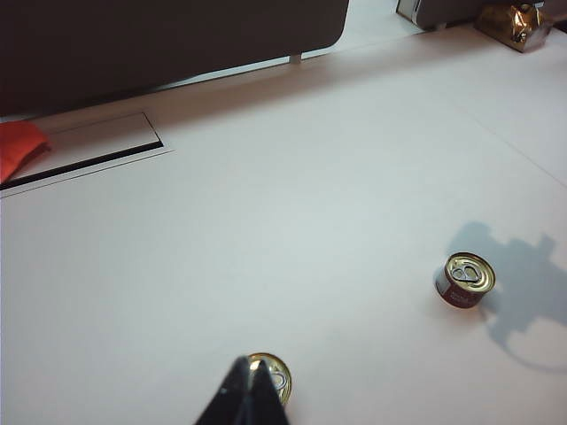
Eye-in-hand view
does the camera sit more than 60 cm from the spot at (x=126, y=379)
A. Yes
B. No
B.
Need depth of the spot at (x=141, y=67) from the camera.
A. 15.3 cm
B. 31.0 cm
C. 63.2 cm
C.
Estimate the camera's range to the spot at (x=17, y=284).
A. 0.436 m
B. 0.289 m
A.
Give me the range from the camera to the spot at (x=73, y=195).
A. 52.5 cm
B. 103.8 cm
A.
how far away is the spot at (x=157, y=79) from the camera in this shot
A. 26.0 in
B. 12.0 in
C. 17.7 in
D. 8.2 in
A.
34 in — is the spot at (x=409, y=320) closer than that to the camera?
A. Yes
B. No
A.
